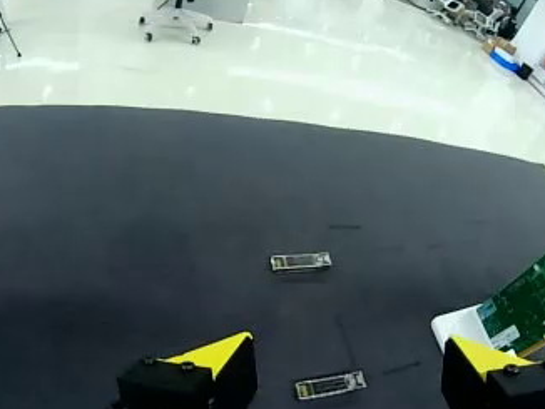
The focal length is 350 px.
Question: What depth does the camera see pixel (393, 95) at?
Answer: 2448mm.

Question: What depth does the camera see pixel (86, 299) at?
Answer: 255mm.

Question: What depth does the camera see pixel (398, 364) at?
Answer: 280mm.

